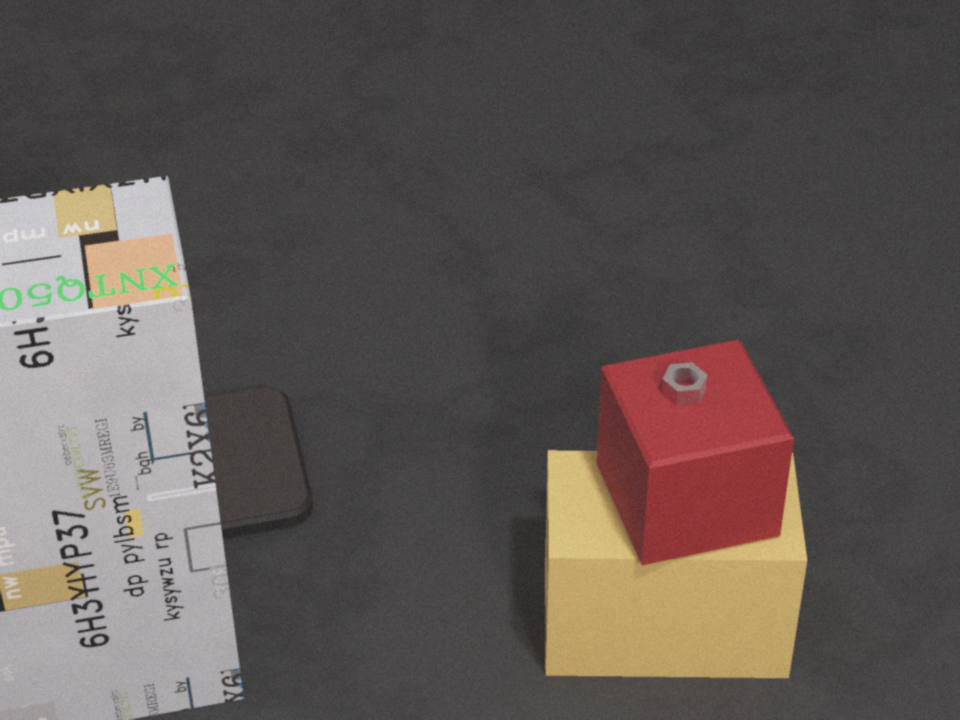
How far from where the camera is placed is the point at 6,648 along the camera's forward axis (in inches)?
26.67

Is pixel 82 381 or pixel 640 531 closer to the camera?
pixel 82 381

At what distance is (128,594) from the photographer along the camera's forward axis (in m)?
0.673

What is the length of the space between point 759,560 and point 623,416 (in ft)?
0.228

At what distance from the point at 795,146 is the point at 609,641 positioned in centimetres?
32.9

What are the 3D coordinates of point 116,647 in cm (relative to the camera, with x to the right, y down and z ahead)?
(-12.2, 9.7, 68.9)

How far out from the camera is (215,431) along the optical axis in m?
0.810

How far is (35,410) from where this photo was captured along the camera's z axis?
61.1 cm

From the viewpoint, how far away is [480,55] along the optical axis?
101.4 centimetres

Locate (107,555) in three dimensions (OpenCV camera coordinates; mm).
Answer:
(-120, 63, 659)

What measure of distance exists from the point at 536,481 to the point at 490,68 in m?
0.281

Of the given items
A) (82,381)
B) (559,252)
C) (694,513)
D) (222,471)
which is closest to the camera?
(82,381)

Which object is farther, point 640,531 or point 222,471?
point 222,471

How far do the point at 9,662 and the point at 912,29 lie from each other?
1.887ft

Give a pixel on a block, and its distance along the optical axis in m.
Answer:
[666, 599], 0.701 m

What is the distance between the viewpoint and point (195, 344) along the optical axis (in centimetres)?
60.8

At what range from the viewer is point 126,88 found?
3.264 feet

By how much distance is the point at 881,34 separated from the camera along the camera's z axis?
1026 mm
